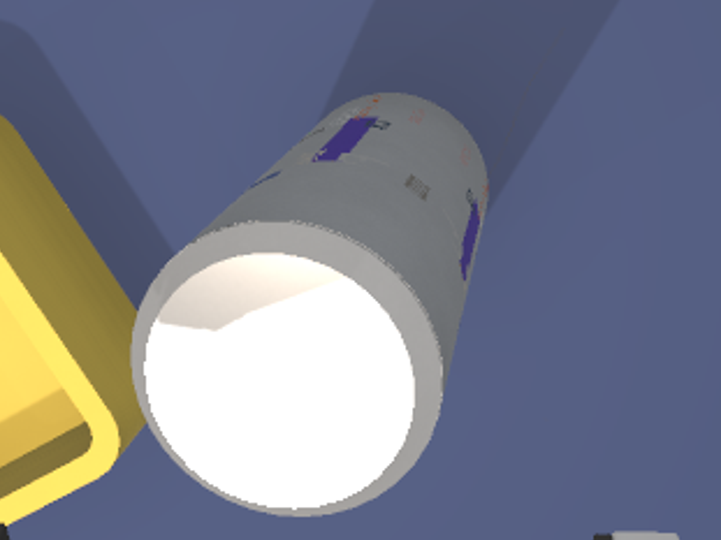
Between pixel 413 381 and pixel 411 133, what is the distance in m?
0.091

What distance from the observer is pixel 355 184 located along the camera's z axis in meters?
0.201

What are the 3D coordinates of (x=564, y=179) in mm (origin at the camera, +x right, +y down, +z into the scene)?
(55, -25, 296)

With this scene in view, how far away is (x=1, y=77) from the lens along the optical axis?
31.4 cm

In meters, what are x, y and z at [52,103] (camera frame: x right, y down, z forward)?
(-0.089, -0.048, 0.314)

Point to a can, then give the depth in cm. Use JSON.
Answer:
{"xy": [318, 314], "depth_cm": 17.4}

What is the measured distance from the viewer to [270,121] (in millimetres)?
305

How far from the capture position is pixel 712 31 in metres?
0.277

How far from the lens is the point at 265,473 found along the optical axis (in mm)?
185

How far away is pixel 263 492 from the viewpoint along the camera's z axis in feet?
0.610

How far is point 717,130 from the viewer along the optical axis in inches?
11.20

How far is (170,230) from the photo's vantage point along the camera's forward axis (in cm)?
32.0
